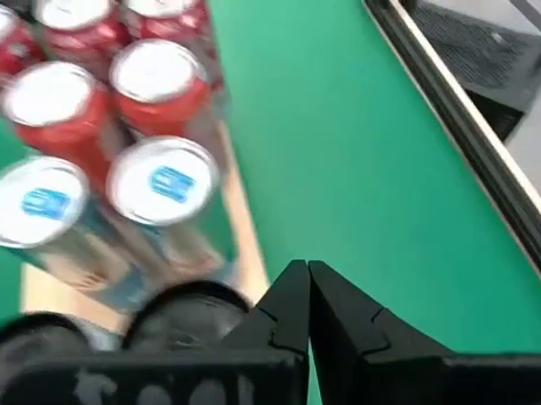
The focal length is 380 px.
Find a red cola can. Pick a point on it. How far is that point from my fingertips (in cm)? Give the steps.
Where the fingertips would meet: pixel (309, 277), depth: about 10.9 cm
Red cola can: pixel (84, 30), depth: about 27.5 cm
Ahead = object depth - fingertip depth = 27.5 - 10.9 = 16.6 cm
Right of the fingertips: about -14.7 cm
Down from the fingertips: about -15.2 cm
Straight-line distance = sqrt(ahead^2 + right^2 + down^2) = sqrt(16.6^2 + (-14.7)^2 + (-15.2)^2) = 26.9 cm
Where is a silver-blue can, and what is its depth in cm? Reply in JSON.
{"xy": [40, 220], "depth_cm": 18.4}
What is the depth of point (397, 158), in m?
0.406
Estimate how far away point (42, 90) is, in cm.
24.2
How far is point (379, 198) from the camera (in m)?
0.383
